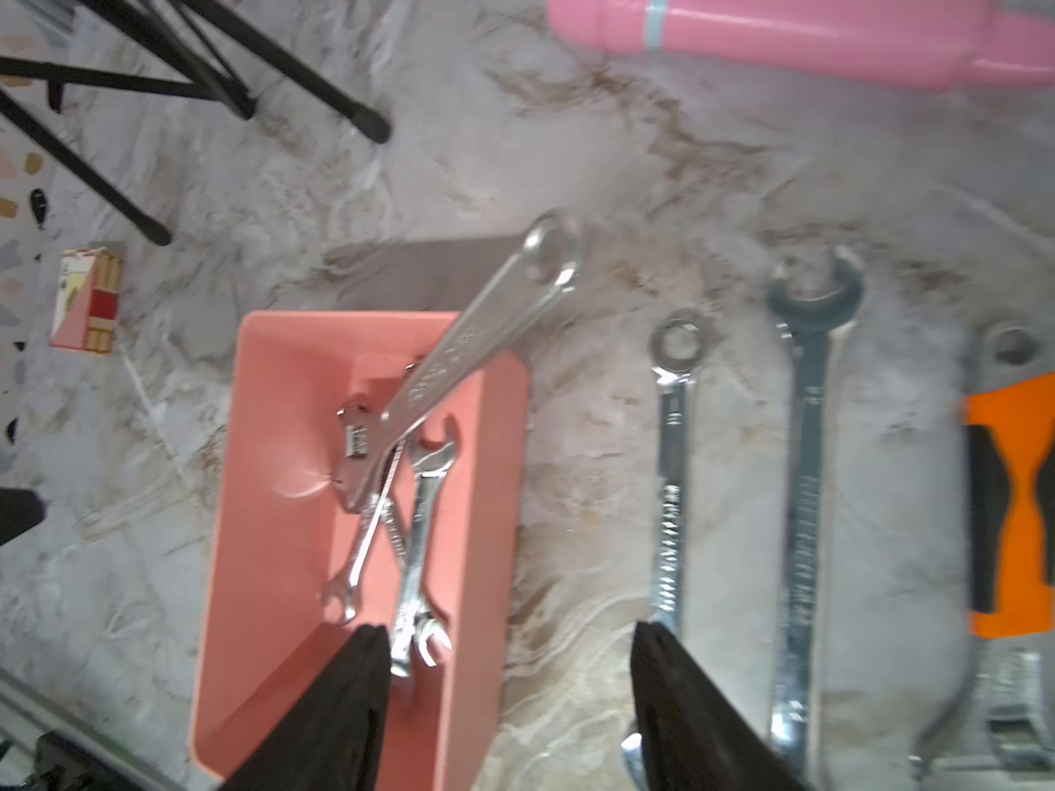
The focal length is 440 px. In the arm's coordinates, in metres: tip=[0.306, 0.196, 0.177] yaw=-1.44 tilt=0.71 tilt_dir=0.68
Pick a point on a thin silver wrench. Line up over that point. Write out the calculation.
Thin silver wrench: pixel (431, 457)
Where the gripper would land: (634, 530)
Offset right in the image: about -0.124 m
Offset up in the image: about 0.036 m
Image right, in the arm's axes = (cos(yaw), sin(yaw)) = (cos(-1.44), sin(-1.44)) = (0.130, -0.991)
Image up, in the arm's axes = (-sin(yaw), cos(yaw)) = (0.991, 0.130)
Move = offset right * image right + offset up * image up = -0.124 * (0.130, -0.991) + 0.036 * (0.991, 0.130) = (0.020, 0.128) m
New position = tip + move = (0.306, 0.196) + (0.020, 0.128) = (0.326, 0.324) m
Distance to move = sqrt(0.020^2 + 0.128^2) = 0.130 m
Lined up to begin with (within 0.02 m)? 0.130 >= 0.02, so no
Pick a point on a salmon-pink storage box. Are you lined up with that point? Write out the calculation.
Salmon-pink storage box: pixel (308, 358)
Where the gripper would land: (634, 530)
Offset right in the image: about -0.193 m
Offset up in the image: about 0.093 m
Image right, in the arm's axes = (cos(yaw), sin(yaw)) = (cos(-1.44), sin(-1.44)) = (0.130, -0.991)
Image up, in the arm's axes = (-sin(yaw), cos(yaw)) = (0.991, 0.130)
Move = offset right * image right + offset up * image up = -0.193 * (0.130, -0.991) + 0.093 * (0.991, 0.130) = (0.067, 0.203) m
New position = tip + move = (0.306, 0.196) + (0.067, 0.203) = (0.373, 0.399) m
Distance to move = sqrt(0.067^2 + 0.203^2) = 0.214 m
Lined up (within 0.02 m)? 0.214 >= 0.02, so no
